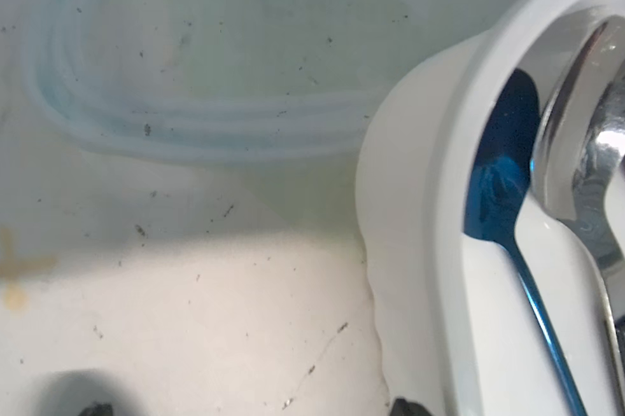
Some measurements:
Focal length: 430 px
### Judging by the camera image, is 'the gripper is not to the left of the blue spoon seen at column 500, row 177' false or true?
False

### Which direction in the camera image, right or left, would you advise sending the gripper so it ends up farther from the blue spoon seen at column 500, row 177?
Left

